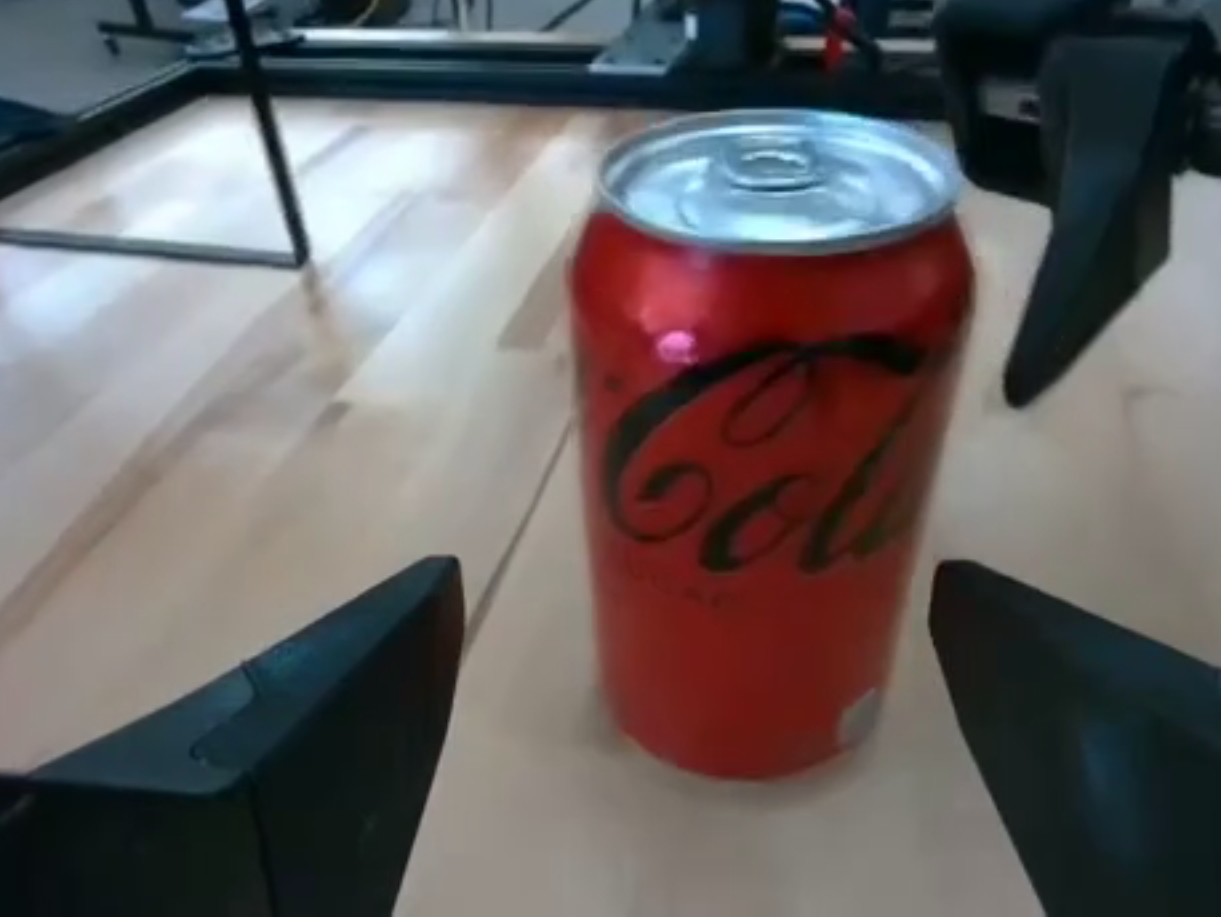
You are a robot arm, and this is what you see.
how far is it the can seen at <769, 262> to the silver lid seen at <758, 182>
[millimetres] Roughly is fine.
Approximately 18 mm
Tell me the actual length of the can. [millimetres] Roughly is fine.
Approximately 129 mm
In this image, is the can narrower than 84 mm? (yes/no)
Yes
